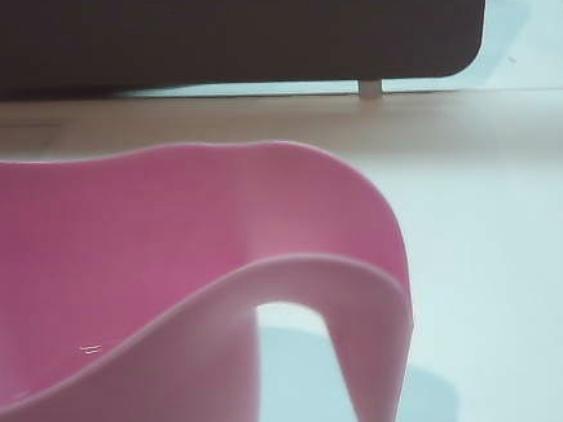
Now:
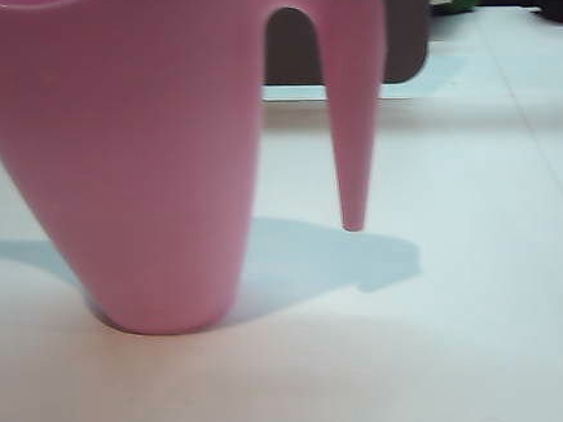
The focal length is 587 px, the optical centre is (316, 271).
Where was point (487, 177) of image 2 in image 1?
[547, 255]
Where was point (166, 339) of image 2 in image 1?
out of view
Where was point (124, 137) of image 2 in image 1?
out of view
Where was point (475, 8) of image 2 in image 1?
out of view
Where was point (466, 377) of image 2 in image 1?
out of view
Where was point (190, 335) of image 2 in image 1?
out of view
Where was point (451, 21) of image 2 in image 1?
out of view
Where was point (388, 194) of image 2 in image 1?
[427, 285]
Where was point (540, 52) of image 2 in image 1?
out of view
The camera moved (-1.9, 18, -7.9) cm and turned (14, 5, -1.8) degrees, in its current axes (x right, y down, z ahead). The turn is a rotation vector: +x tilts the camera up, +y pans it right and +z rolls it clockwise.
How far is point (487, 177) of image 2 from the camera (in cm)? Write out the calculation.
Match in image 1: (547, 255)
Lens distortion: small
With the camera's turn undone = (547, 255) rotated by (-14, -5, 1.8) degrees = (492, 405)
Parallax in y = 405 − 177 = 228 px
Pixels from centre = 405 − 271 = 134 px
Depth = (focal length × move down − pixels from centre × move ahead) / parallax = (587 × 18 − 134 × (-7.9)) / 228 = (10566 − (-1058.6)) / 228 = 11624.6 / 228 = 51.0 cm
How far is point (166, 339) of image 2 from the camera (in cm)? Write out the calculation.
Match in image 1: out of view, so can't triangulate
Depth by eye ≈ 34.8 cm
